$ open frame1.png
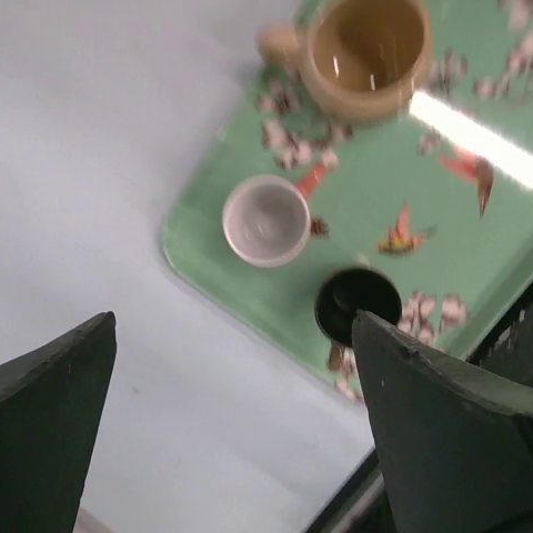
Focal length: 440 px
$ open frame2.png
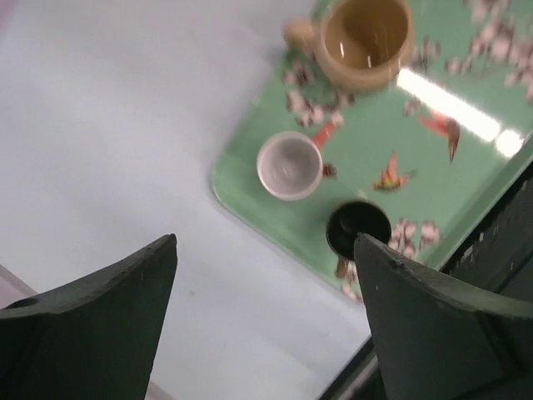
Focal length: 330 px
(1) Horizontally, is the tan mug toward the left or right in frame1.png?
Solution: right
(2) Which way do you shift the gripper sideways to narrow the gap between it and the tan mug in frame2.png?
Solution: right
